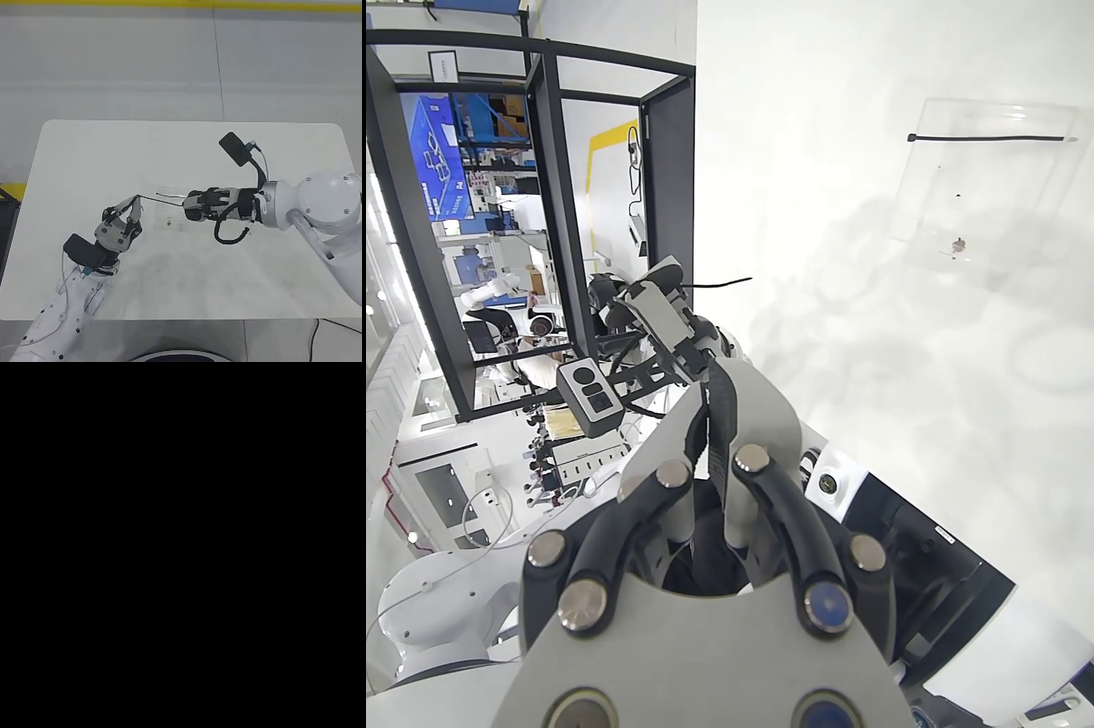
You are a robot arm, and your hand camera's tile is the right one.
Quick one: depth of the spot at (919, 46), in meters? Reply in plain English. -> Measured from the camera, the spot at (919, 46) is 0.239 m away.
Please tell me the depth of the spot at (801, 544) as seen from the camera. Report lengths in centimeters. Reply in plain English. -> The spot at (801, 544) lies at roughly 6.5 cm from the camera.
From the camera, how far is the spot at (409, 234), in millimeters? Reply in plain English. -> The distance between the lens and the spot at (409, 234) is 597 mm.
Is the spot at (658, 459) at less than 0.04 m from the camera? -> No
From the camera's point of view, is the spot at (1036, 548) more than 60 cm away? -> No
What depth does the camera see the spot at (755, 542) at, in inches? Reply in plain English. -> From the lens, the spot at (755, 542) is about 3.3 in away.
